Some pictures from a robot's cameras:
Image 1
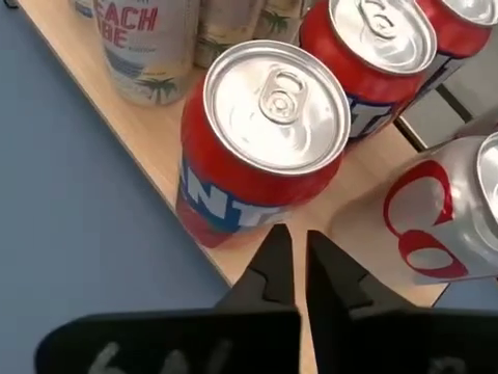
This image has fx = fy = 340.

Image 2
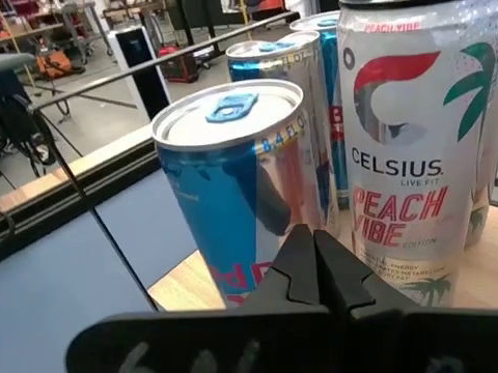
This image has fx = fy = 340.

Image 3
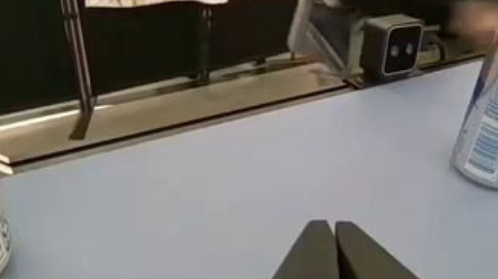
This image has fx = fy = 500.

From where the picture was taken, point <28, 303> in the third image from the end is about 21.9 centimetres away.
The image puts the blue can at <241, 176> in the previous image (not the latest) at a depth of 11.1 centimetres.
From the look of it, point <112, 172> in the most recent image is 30.4 centimetres from the camera.
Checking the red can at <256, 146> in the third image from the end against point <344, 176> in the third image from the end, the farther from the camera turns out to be point <344, 176> in the third image from the end.
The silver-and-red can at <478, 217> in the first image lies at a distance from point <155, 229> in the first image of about 20.6 centimetres.
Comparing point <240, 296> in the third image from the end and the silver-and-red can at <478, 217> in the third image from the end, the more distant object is the silver-and-red can at <478, 217> in the third image from the end.
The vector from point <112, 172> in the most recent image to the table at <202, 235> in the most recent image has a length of 7.8 centimetres.
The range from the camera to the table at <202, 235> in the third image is 26.1 centimetres.
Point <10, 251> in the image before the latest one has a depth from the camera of 39.3 centimetres.
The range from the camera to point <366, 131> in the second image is 12.3 centimetres.
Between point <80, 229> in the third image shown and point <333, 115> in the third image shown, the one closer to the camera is point <80, 229> in the third image shown.
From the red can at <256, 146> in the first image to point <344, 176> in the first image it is 15.7 centimetres.
